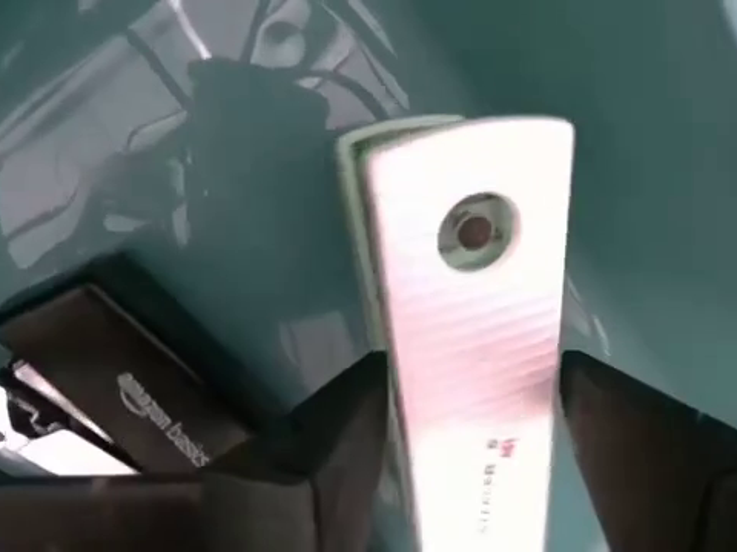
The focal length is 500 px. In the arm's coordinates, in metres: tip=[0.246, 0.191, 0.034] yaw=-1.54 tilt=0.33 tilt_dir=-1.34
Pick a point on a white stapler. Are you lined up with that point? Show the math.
White stapler: pixel (469, 292)
Spot straight below the gripper: (472, 367)
Offset right in the image ≈ -0.007 m
Offset up in the image ≈ 0.022 m
Image right, in the arm's axes = (cos(yaw), sin(yaw)) = (cos(-1.54), sin(-1.54)) = (0.031, -1.000)
Image up, in the arm's axes = (-sin(yaw), cos(yaw)) = (1.000, 0.031)
Move = offset right * image right + offset up * image up = -0.007 * (0.031, -1.000) + 0.022 * (1.000, 0.031) = (0.022, 0.008) m
Target = tip + move = (0.246, 0.191) + (0.022, 0.008) = (0.268, 0.199) m
Distance to move = sqrt(0.022^2 + 0.008^2) = 0.023 m
Lined up (within 0.02 m)? 0.023 >= 0.02, so no
